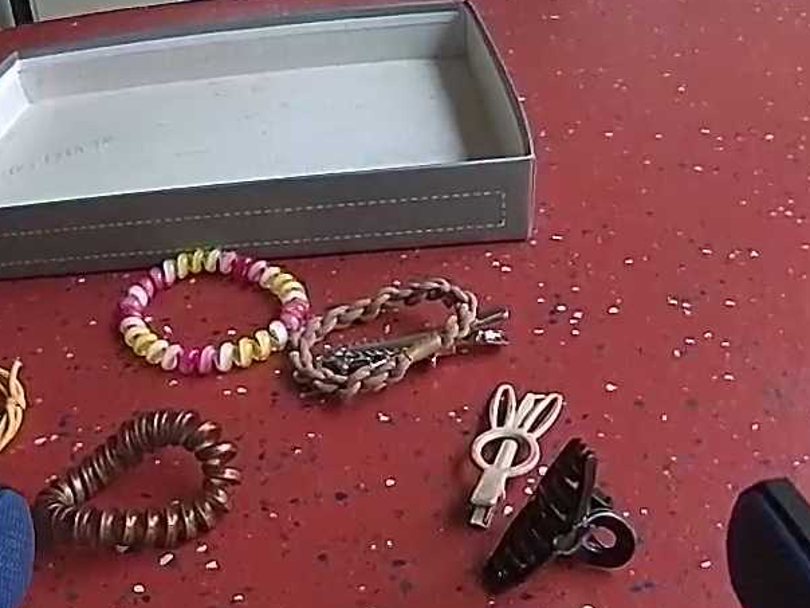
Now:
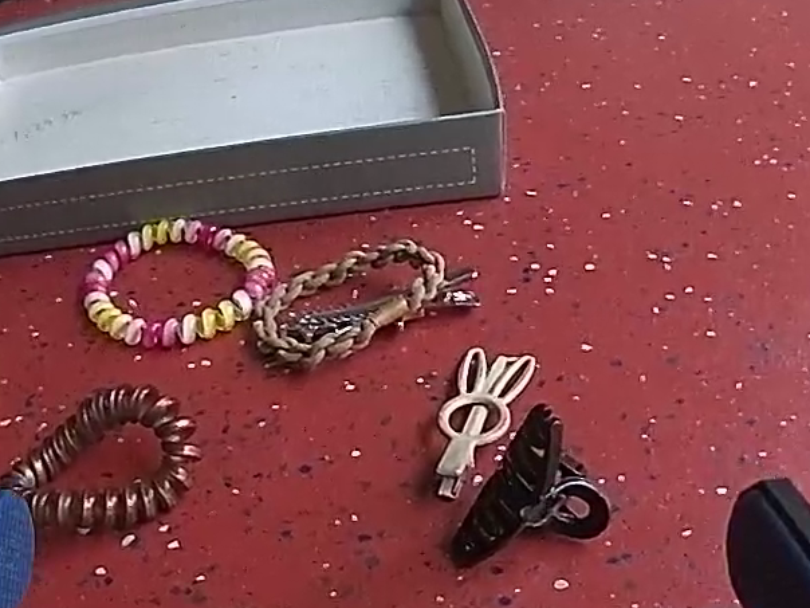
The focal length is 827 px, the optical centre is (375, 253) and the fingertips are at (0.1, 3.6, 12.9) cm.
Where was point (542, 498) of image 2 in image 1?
[574, 527]
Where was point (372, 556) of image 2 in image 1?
[406, 580]
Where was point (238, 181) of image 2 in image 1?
[273, 215]
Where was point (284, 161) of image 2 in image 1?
[319, 197]
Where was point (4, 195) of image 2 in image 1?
[37, 217]
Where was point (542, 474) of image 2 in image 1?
[575, 505]
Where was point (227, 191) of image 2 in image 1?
[262, 224]
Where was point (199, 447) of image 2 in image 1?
[238, 471]
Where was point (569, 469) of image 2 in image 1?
[597, 501]
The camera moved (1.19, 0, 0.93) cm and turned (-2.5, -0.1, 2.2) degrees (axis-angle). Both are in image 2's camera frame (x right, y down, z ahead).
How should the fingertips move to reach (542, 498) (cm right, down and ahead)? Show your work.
Same point in image 1: (574, 527)
Lens distortion: too large to triangulate
Depth by eye ≈ 18.0 cm
Right of the camera ≈ 3.8 cm
Down from the camera ≈ 5.6 cm
Offset = (right, down, depth) - fingertips = (3.8, 5.6, 18.0) - (0.1, 3.6, 12.9) = (3.7, 2.0, 5.1) cm
Between the fingers? no
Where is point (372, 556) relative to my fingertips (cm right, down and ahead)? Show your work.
Same point in image 1: (406, 580)
Lens distortion: significant, but it mostly cancels in the depth
With the camera's turn undone = (406, 580) rotated by (2.5, 0.1, -2.2) degrees = (419, 538)
Shift in x = 419 - 372 = 47 px
Pixels from centre = 419 - 375 = 44 px
Depth = (focal length · move right - pixels from centre · move ahead) / shift = (827 · 1.19 - 44 · 0.93) / 47 = (984.13 - 40.92) / 47 = 943.21 / 47 = 20.1 cm
Right of the camera ≈ -0.1 cm
Down from the camera ≈ 7.7 cm
Offset = (right, down, depth) - fingertips = (-0.1, 7.7, 20.1) - (0.1, 3.6, 12.9) = (-0.2, 4.1, 7.2) cm
Between the fingers? no
